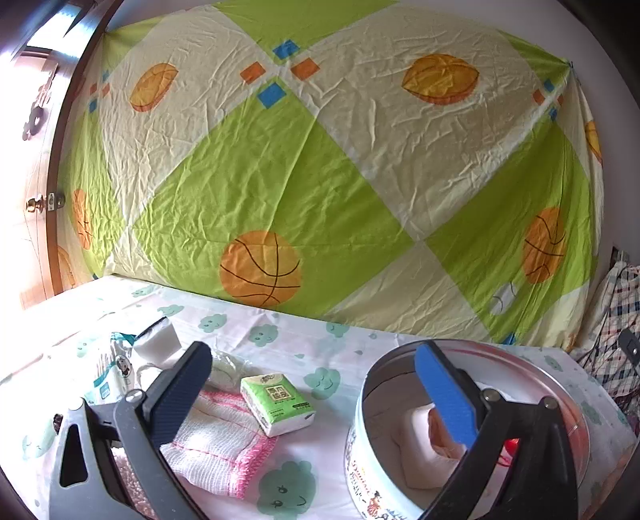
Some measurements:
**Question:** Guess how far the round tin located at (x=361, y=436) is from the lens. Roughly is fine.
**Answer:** 5 inches

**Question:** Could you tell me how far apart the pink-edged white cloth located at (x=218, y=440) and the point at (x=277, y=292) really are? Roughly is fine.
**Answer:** 11 inches

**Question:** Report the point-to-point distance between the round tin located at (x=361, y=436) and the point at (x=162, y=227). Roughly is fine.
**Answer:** 18 inches

